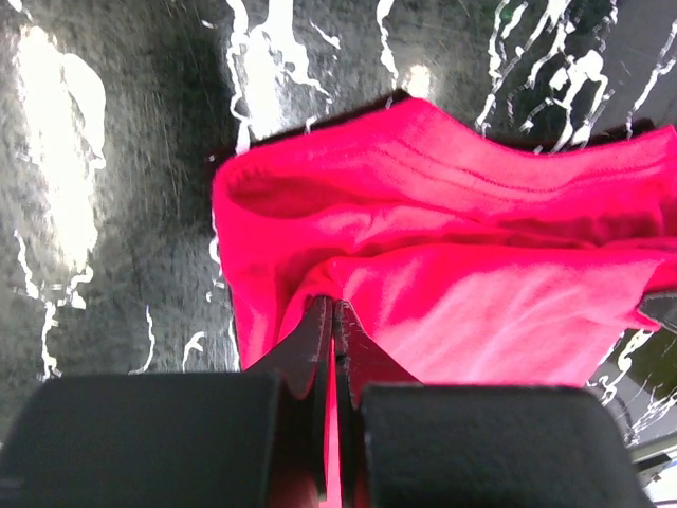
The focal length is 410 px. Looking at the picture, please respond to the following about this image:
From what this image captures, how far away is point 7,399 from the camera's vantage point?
1.28 inches

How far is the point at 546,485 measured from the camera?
29 millimetres

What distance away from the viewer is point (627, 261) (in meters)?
0.199

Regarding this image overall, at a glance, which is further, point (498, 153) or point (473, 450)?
point (498, 153)

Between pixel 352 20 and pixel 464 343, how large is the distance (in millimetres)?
149

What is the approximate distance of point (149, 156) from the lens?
12.8 cm

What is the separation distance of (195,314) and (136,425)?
0.143 meters

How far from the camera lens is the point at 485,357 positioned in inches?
8.56

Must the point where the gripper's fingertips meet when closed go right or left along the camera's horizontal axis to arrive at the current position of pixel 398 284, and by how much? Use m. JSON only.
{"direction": "right", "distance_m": 0.025}

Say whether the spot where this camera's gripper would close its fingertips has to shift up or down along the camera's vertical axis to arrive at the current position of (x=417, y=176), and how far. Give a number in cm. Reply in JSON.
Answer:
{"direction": "up", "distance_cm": 5.1}

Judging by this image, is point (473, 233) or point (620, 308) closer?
point (473, 233)

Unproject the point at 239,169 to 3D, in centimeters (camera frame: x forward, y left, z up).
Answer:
(13.7, 3.3, 2.9)

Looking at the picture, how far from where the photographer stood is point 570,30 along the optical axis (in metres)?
0.155

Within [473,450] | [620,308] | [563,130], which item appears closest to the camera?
[473,450]

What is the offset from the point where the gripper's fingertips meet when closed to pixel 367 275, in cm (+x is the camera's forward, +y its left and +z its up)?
(1.0, -1.2, 1.2)

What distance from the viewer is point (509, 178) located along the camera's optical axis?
0.573 ft

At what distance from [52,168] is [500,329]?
196 mm

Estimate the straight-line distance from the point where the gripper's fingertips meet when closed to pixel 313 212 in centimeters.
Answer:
3.7

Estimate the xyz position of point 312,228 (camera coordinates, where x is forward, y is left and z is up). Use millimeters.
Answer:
(149, 10, 11)

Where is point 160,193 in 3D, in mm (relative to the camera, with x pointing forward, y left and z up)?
(136, 60, 21)

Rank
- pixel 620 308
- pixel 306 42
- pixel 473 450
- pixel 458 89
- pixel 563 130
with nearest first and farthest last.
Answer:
pixel 473 450, pixel 306 42, pixel 458 89, pixel 563 130, pixel 620 308

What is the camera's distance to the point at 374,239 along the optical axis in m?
0.164

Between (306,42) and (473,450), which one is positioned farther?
(306,42)

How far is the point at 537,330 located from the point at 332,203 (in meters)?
0.141

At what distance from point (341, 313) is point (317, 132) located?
2.46 inches

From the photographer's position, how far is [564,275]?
193mm

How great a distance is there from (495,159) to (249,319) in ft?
0.389
